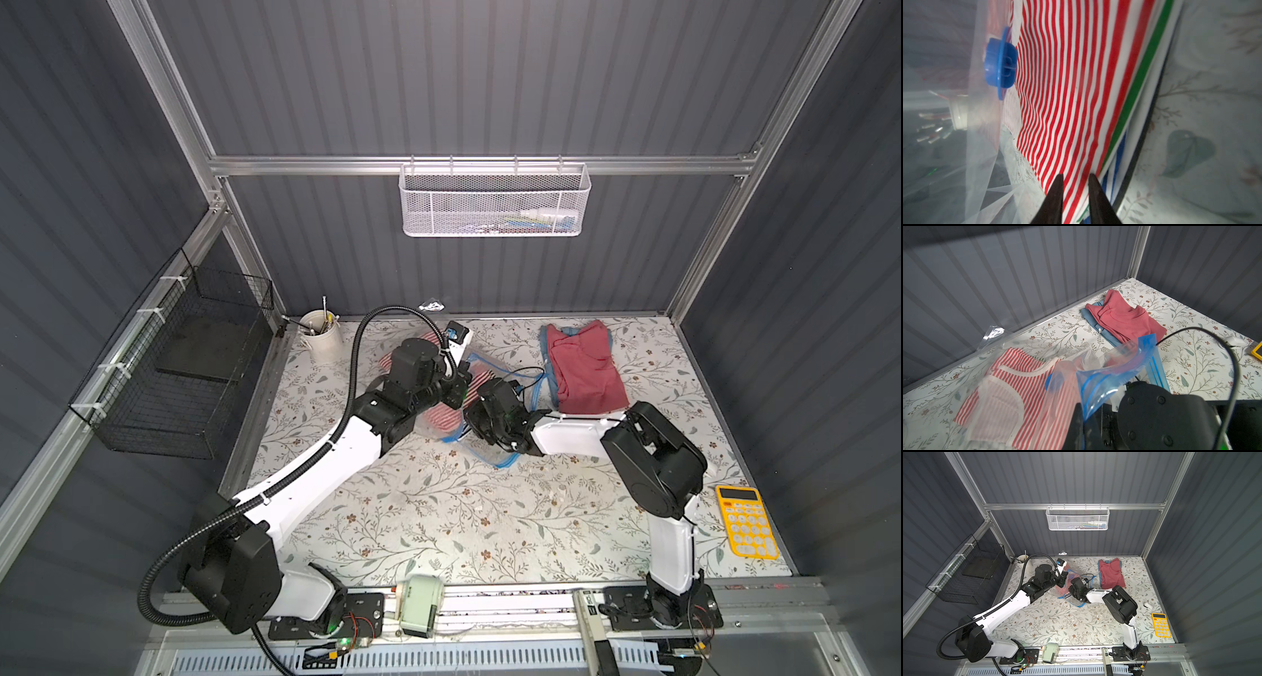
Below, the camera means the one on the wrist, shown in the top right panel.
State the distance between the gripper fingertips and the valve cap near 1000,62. roughly 9.6 cm
